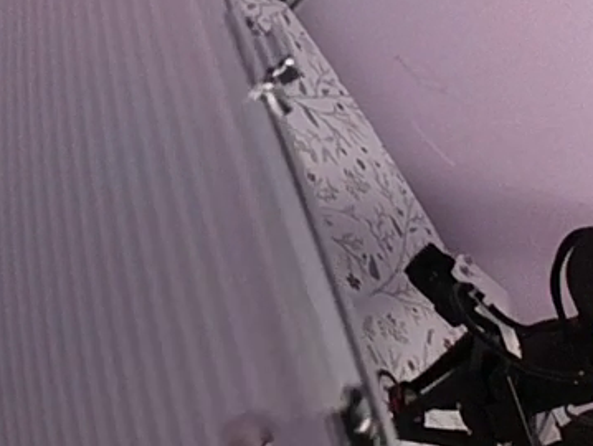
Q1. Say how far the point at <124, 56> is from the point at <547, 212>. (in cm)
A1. About 72.1 cm.

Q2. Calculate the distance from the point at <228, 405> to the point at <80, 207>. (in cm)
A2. My estimate is 6.3 cm.

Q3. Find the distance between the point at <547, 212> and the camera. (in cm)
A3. I'd say 74.0 cm.

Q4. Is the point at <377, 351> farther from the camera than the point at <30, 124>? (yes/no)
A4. yes

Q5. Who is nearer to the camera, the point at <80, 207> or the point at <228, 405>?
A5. the point at <228, 405>

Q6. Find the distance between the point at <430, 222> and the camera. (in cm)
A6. Roughly 81.5 cm.

